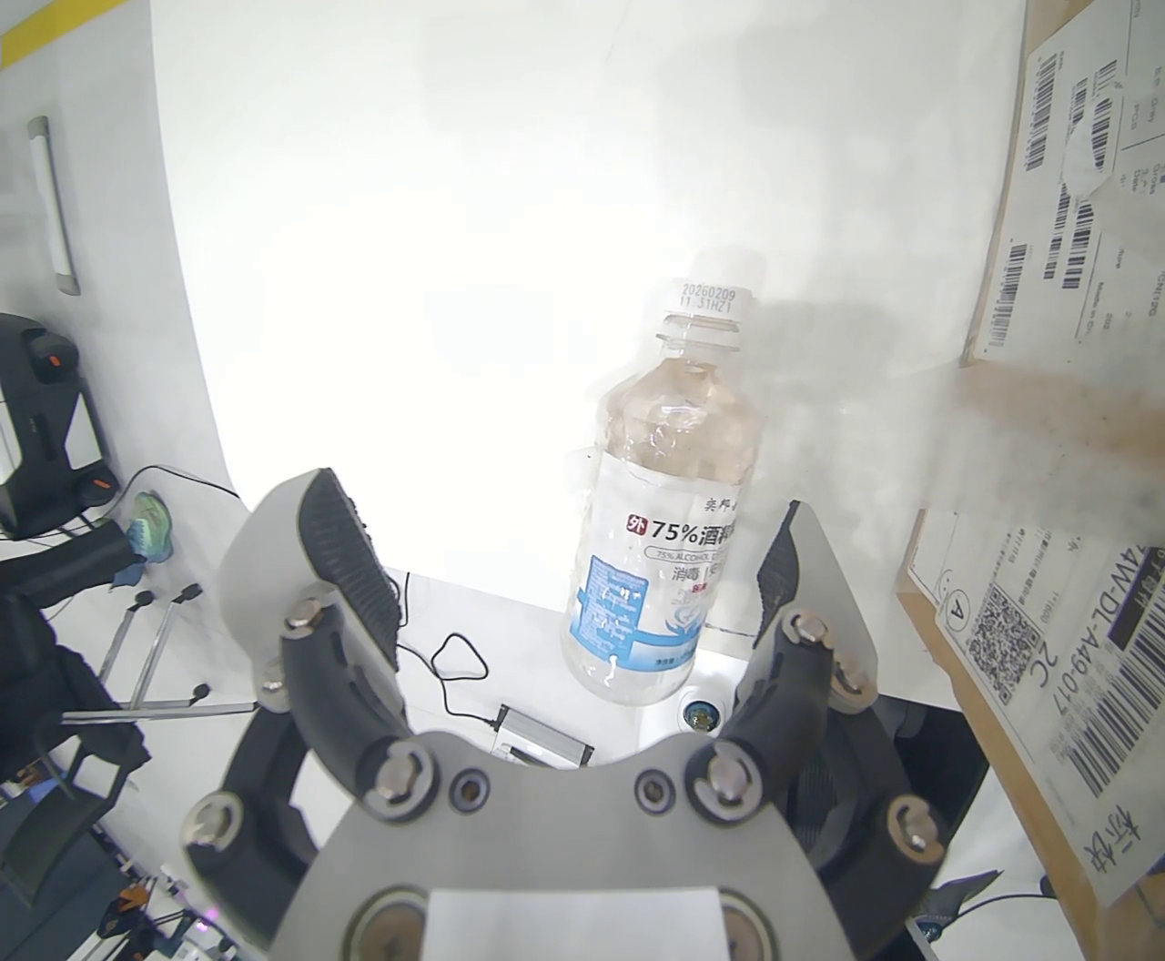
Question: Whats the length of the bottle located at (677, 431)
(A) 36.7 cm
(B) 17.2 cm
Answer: (B) 17.2 cm

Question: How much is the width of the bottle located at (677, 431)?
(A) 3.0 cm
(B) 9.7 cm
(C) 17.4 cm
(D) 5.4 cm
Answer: (D) 5.4 cm

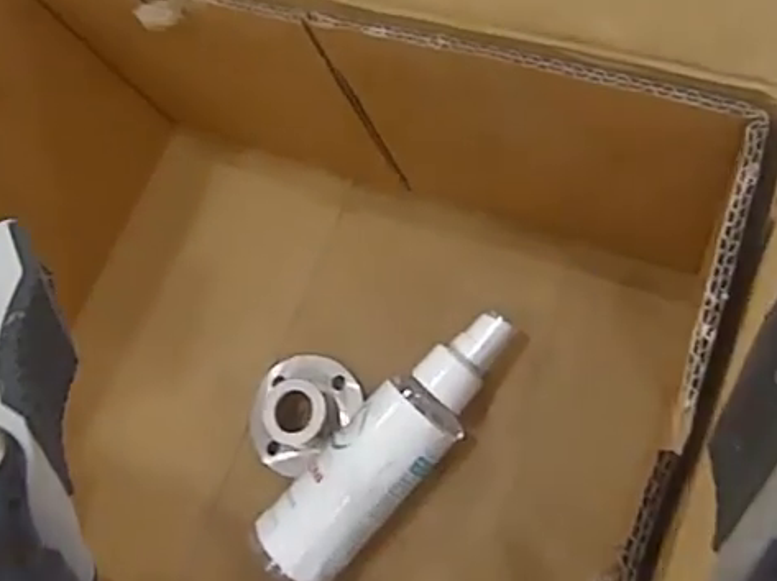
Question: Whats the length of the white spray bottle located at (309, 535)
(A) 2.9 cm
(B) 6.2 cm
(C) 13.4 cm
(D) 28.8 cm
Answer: (C) 13.4 cm

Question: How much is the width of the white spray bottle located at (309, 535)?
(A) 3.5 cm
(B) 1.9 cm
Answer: (A) 3.5 cm

